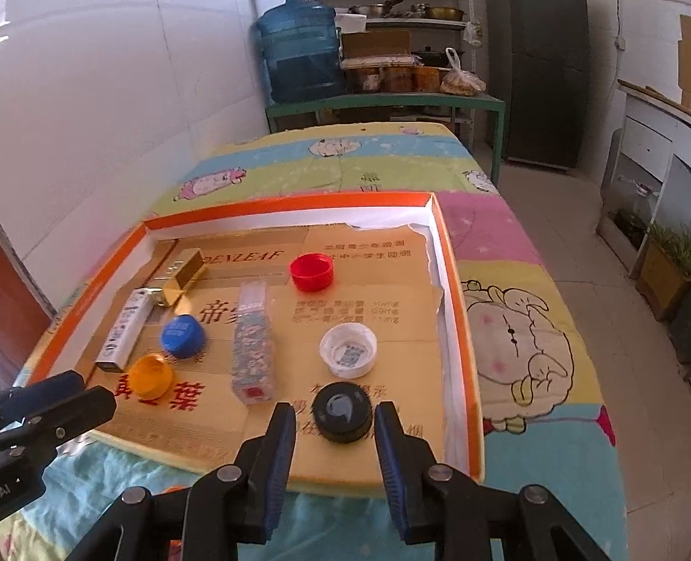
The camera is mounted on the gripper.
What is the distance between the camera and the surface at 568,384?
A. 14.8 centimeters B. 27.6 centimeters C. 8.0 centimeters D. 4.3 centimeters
A
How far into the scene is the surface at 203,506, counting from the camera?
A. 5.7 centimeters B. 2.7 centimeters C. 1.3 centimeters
A
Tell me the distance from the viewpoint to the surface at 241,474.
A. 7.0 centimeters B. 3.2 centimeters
A
